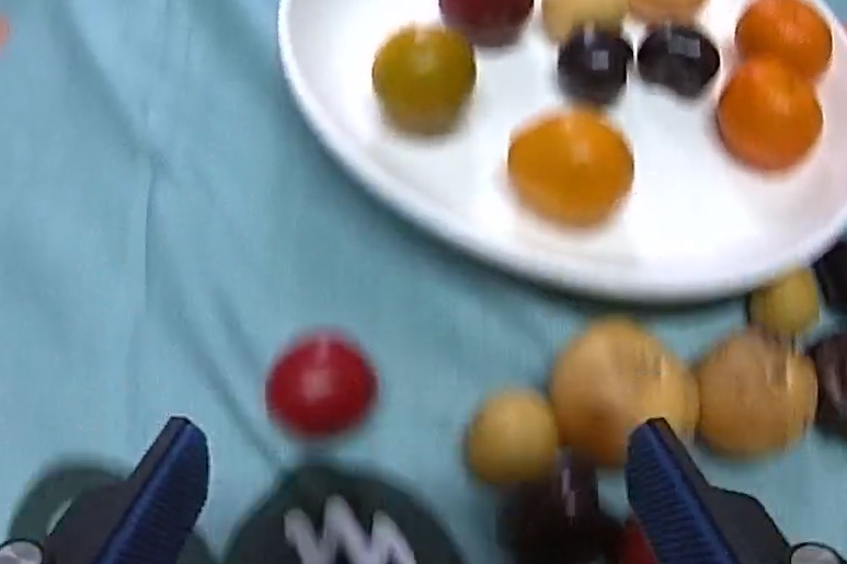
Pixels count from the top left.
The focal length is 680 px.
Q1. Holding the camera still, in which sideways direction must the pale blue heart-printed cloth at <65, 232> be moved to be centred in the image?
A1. right

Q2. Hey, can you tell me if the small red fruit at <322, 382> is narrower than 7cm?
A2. yes

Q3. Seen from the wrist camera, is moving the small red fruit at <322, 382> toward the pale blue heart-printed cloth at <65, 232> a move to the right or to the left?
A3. left

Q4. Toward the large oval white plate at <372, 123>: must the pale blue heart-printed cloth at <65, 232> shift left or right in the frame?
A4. right

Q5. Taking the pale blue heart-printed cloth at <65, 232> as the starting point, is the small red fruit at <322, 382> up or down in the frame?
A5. down

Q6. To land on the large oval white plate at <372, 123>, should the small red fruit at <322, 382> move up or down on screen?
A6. up

